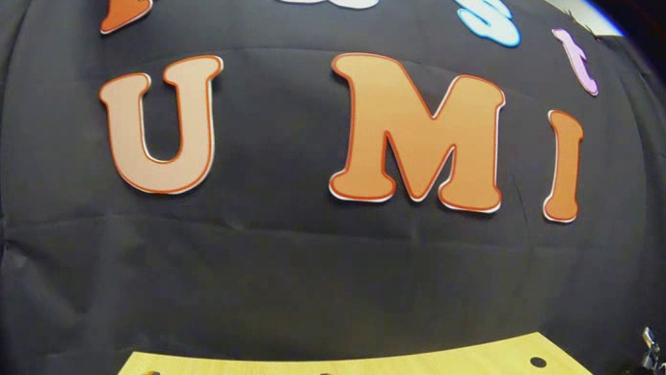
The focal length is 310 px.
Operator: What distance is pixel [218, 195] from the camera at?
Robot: Approx. 21.7 in.
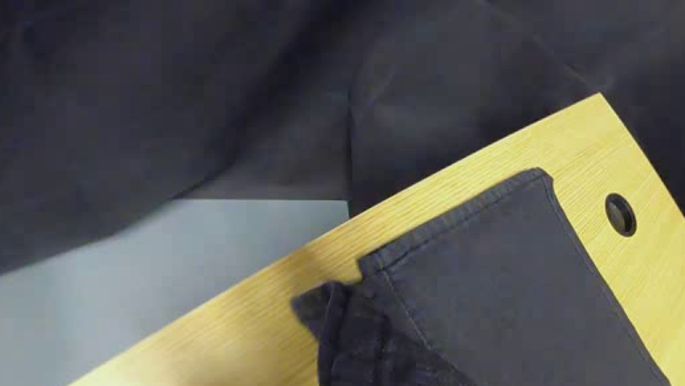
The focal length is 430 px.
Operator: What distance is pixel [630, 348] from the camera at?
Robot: Approx. 12.4 in.
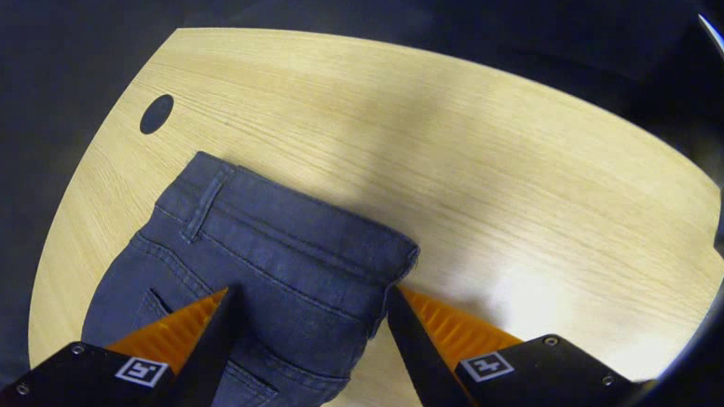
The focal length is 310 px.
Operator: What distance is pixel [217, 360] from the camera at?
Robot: Approx. 4.3 in.
